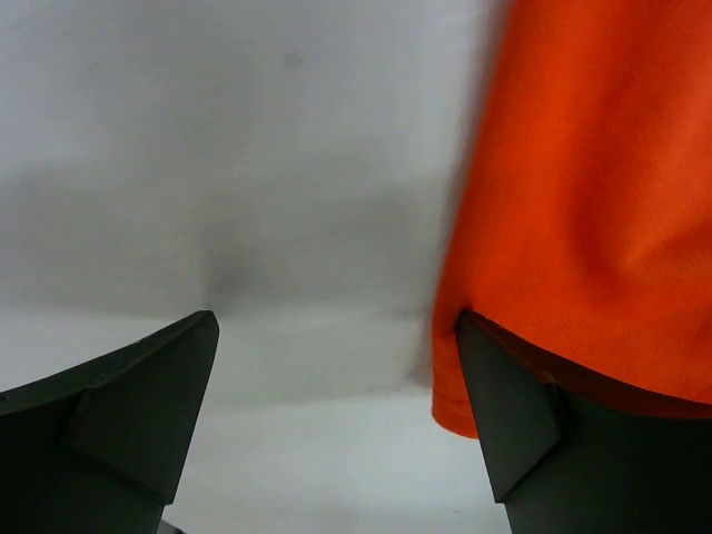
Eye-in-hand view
Out of the spot at (693, 497) and the spot at (47, 117), closest to the camera is the spot at (693, 497).
From the look of it, the spot at (28, 88) is 0.102 meters from the camera.
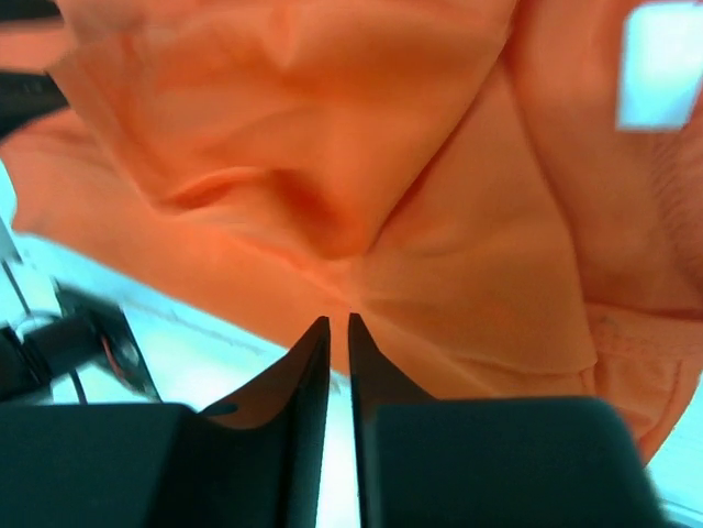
Out of the spot at (631, 365) and the spot at (227, 267), closest to the camera is the spot at (631, 365).
From the look of it, the spot at (138, 48) is 0.179 meters from the camera.
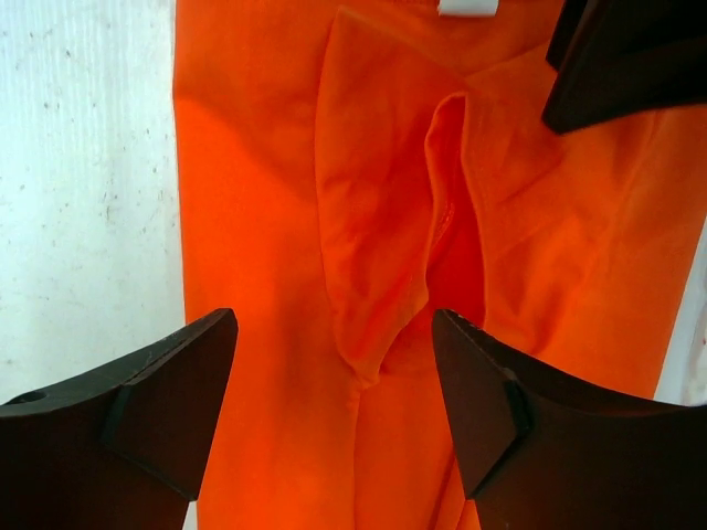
From the look of it, the spot at (491, 177) is 0.203 meters from the camera.
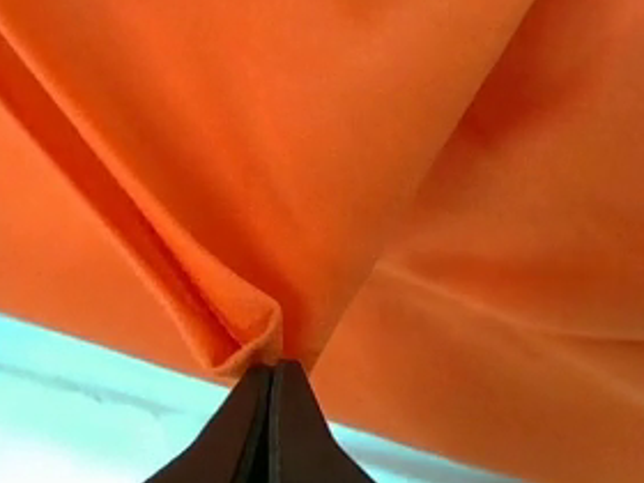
From the look of it, the spot at (350, 353) is 0.231 meters from the camera.
